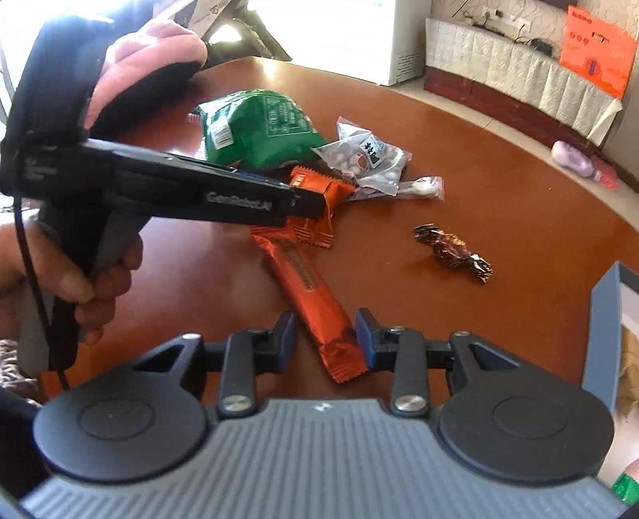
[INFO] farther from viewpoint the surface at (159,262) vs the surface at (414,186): surface at (414,186)
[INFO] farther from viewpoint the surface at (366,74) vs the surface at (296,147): surface at (366,74)
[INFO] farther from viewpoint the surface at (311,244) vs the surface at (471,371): surface at (311,244)
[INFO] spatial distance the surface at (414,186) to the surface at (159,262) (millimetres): 222
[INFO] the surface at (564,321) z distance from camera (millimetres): 163
